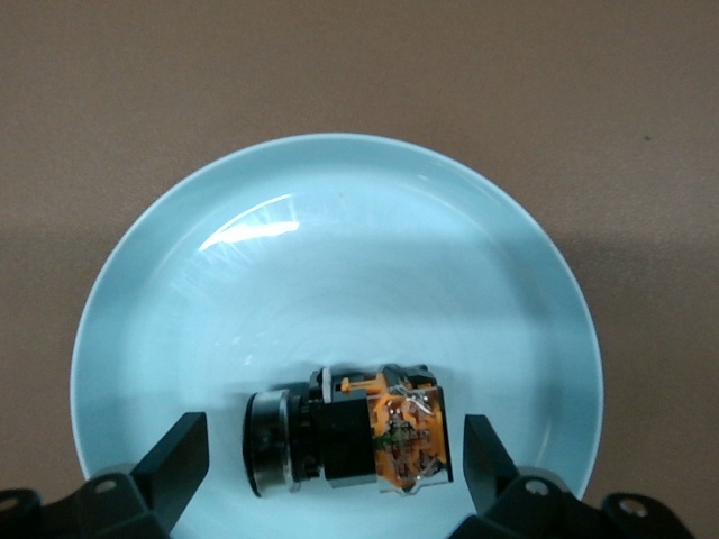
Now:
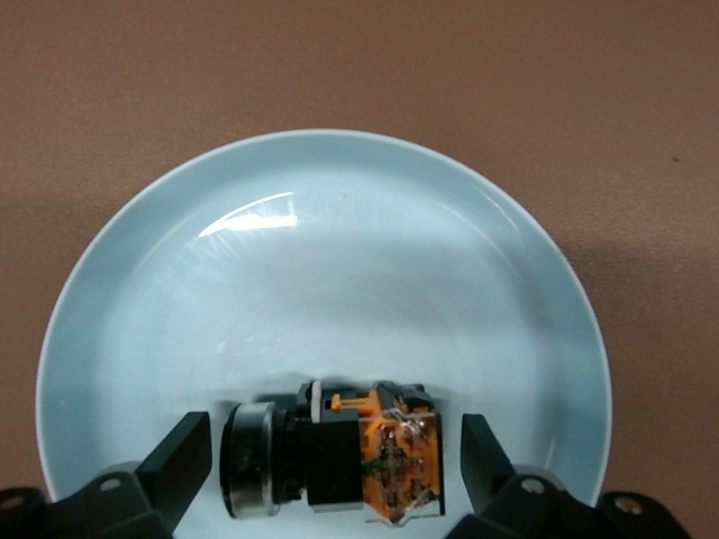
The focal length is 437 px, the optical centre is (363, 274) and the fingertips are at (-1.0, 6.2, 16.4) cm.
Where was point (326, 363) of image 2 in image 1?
[334, 351]
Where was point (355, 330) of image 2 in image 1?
[359, 319]
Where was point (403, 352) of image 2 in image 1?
[406, 336]
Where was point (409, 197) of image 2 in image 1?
[402, 192]
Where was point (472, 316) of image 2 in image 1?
[469, 301]
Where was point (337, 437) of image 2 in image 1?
[348, 416]
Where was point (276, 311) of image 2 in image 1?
[285, 306]
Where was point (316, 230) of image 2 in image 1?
[316, 228]
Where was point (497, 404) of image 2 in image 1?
[496, 383]
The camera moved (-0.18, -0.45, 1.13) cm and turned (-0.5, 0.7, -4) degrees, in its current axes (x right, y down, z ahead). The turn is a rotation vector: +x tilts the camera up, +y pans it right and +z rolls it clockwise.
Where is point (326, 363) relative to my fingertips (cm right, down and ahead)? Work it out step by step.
Same point in image 1: (334, 351)
Lens distortion: small
With the camera's turn undone = (334, 351) rotated by (0.5, -0.7, 4) degrees = (324, 345)
Shift in y = 345 - 363 = -18 px
Pixels from centre = 345 - 274 = 71 px
Depth = (focal length * move down - pixels from centre * move ahead) / shift = (437 * (-0.45) - 71 * 1.13) / (-18) = (-196.65 - 80.23) / (-18) = -276.88 / (-18) = 15.4 cm
Right of the camera = (x - centre x) * depth / focal length = (326 - 363) * 15.4 / 437 = -1.3 cm
Down from the camera = (y - centre y) * depth / focal length = (363 - 274) * 15.4 / 437 = 3.1 cm
From the fingertips = (right, down, depth) - fingertips = (-1.3, 3.1, 15.4) - (-1.0, 6.2, 16.4) = (-0.3, -3.1, -1.0) cm
Would the fingertips close on that exact spot? no
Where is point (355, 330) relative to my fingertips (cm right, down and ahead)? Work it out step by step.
Same point in image 1: (359, 319)
Lens distortion: small
With the camera's turn undone = (359, 319) rotated by (0.5, -0.7, 4) degrees = (351, 315)
Shift in y = 315 - 330 = -15 px
Pixels from centre = 315 - 274 = 41 px
Depth = (focal length * move down - pixels from centre * move ahead) / shift = (437 * (-0.45) - 41 * 1.13) / (-15) = (-196.65 - 46.33) / (-15) = -242.98 / (-15) = 16.2 cm
Right of the camera = (x - centre x) * depth / focal length = (355 - 363) * 16.2 / 437 = -0.3 cm
Down from the camera = (y - centre y) * depth / focal length = (330 - 274) * 16.2 / 437 = 2.1 cm
From the fingertips = (right, down, depth) - fingertips = (-0.3, 2.1, 16.2) - (-1.0, 6.2, 16.4) = (0.7, -4.1, -0.2) cm
Would the fingertips close on that exact spot? no
